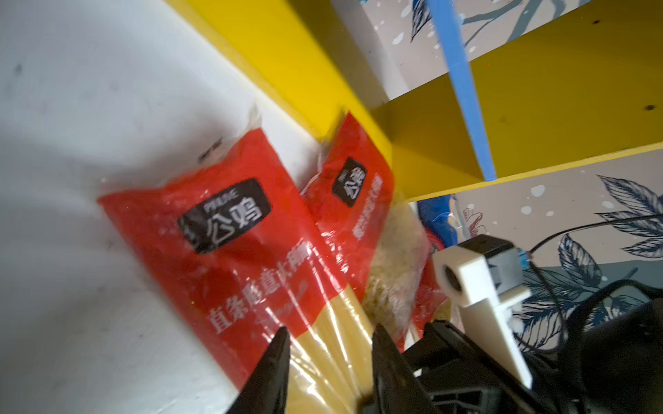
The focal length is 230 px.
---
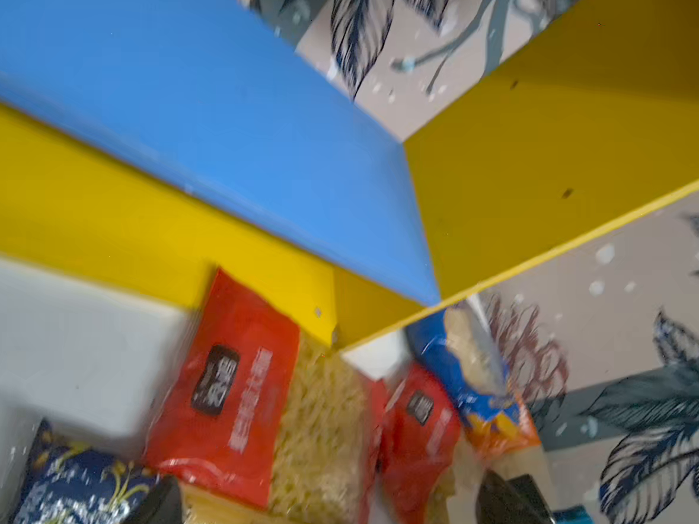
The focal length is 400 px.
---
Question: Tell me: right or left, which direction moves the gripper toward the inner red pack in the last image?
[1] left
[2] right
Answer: 1

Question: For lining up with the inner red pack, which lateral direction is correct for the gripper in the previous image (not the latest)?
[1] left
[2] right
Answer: 1

